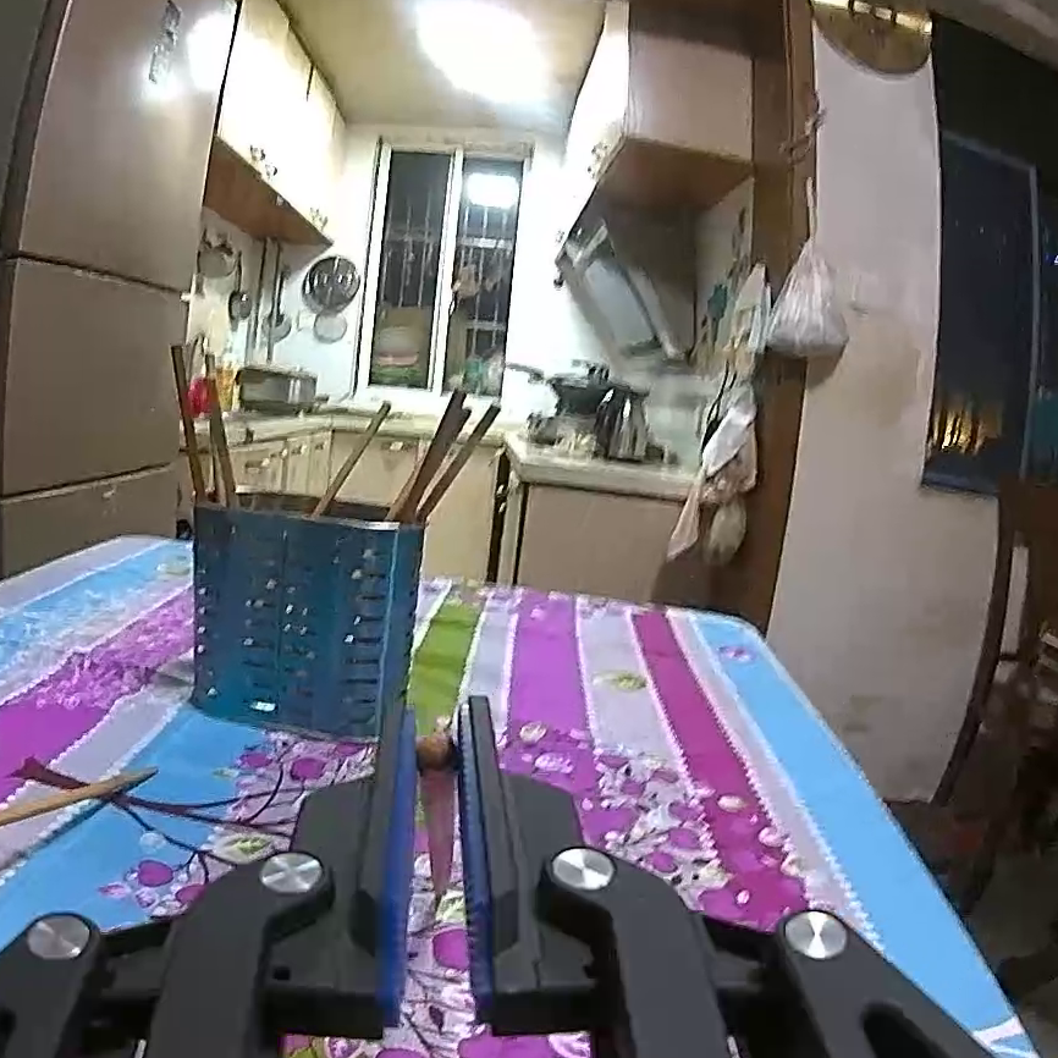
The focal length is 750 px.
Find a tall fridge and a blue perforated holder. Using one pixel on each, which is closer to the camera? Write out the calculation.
Tall fridge: at (37, 104), depth ≈ 83.6 cm
Blue perforated holder: at (301, 605), depth ≈ 44.7 cm
Compare the depths: 44.7 < 83.6
Answer: blue perforated holder
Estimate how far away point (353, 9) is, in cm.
218.6
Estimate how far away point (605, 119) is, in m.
1.931
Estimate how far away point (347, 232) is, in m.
3.536
